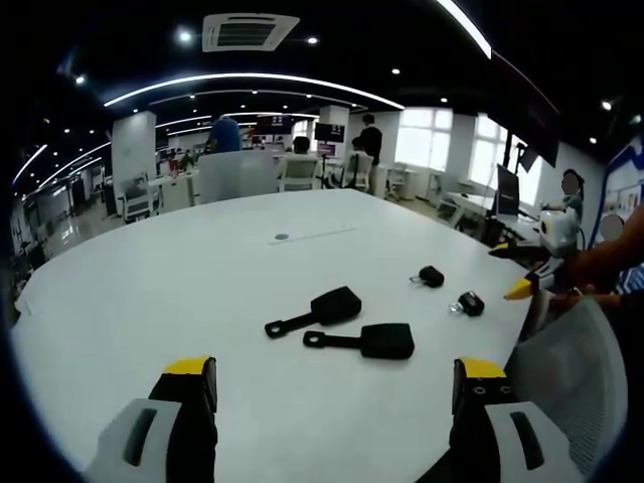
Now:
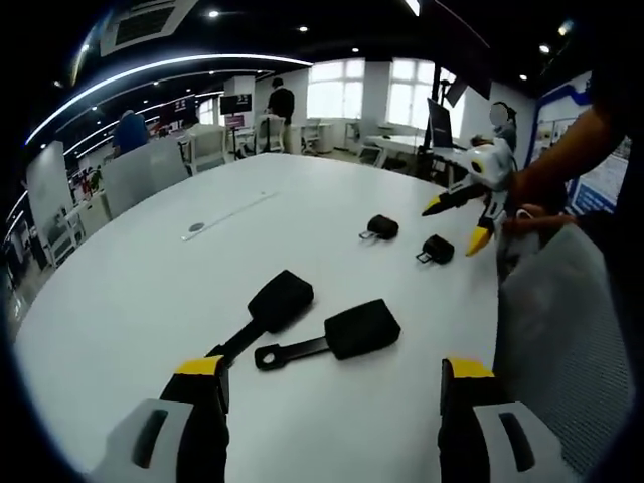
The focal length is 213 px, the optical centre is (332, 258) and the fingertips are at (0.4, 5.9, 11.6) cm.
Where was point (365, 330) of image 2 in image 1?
[389, 342]
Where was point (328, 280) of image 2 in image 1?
[375, 303]
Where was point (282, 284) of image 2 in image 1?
[340, 295]
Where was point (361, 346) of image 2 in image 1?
[383, 352]
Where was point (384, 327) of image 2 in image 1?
[403, 343]
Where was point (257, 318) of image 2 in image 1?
[314, 312]
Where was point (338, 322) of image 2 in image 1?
[371, 330]
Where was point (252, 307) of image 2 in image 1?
[313, 303]
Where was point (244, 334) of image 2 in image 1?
[301, 319]
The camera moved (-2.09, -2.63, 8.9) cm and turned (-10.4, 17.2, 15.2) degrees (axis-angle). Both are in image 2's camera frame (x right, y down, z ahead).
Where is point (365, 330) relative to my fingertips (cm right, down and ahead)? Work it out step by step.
Same point in image 1: (389, 342)
Lens distortion: small
With the camera's turn undone = (389, 342) rotated by (10.4, -17.2, -15.2) degrees = (336, 289)
Shift in y = 289 - 330 = -41 px
Pixels from centre = 289 - 258 = 31 px
Depth = (focal length * move down - pixels from centre * move ahead) / shift = (213 * (-2.63) - 31 * 8.9) / (-41) = (-560.19 - 275.9) / (-41) = -836.09 / (-41) = 20.4 cm
Right of the camera: about 3.3 cm
Down from the camera: about 7.3 cm
From the fingertips = (right, down, depth) - fingertips = (3.3, 7.3, 20.4) - (0.4, 5.9, 11.6) = (2.9, 1.4, 8.8) cm
Between the fingers? no
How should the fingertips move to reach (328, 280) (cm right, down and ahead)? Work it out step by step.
Same point in image 1: (375, 303)
Lens distortion: too large to triangulate
Depth by eye: about 30.1 cm
Right of the camera = (x - centre x) * depth / focal length = (328 - 332) * 30.1 / 213 = -0.6 cm
Down from the camera = (y - centre y) * depth / focal length = (280 - 258) * 30.1 / 213 = 3.1 cm
From the fingertips = (right, down, depth) - fingertips = (-0.6, 3.1, 30.1) - (0.4, 5.9, 11.6) = (-1.0, -2.8, 18.5) cm
Between the fingers? no
